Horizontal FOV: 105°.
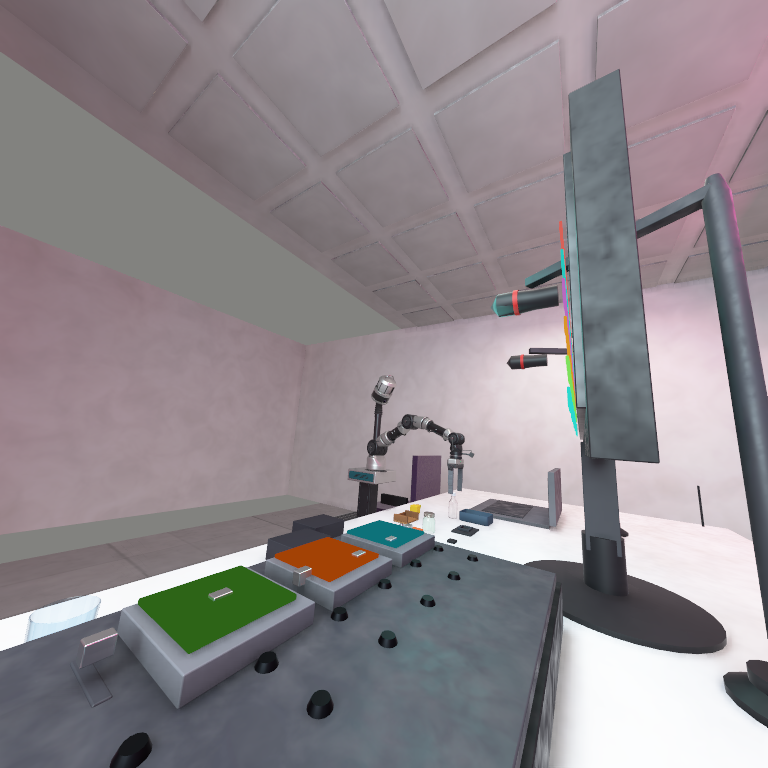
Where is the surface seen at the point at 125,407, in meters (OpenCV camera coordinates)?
(-3.186, 0.290, 3.620)

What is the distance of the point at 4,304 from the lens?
2886mm

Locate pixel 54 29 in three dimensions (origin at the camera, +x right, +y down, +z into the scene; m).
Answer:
(-1.556, -1.674, 1.387)

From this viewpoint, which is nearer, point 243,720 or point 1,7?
point 243,720

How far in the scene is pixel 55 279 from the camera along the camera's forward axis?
317.8cm

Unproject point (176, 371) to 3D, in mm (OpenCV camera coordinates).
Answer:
(-2895, -174, 4098)

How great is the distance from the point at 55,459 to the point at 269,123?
391.0cm

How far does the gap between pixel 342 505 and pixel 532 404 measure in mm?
3268

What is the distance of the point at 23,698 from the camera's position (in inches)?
11.41

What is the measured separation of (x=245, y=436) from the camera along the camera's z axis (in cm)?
489.9

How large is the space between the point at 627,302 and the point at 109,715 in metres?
0.715

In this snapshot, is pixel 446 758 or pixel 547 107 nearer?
pixel 446 758

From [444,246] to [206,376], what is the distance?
3.838m

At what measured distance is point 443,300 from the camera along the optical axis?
3.772m

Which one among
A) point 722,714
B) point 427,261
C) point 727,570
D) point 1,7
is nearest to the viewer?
point 722,714

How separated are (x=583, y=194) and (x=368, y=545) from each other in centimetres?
78.8

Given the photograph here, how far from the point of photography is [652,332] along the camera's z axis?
305.6 centimetres

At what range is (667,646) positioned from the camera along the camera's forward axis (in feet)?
1.983

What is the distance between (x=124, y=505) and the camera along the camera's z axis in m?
3.570

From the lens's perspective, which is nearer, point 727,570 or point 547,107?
point 727,570

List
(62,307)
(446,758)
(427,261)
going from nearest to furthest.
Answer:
1. (446,758)
2. (427,261)
3. (62,307)

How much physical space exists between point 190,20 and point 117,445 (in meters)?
4.006

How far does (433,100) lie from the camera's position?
157.8 cm
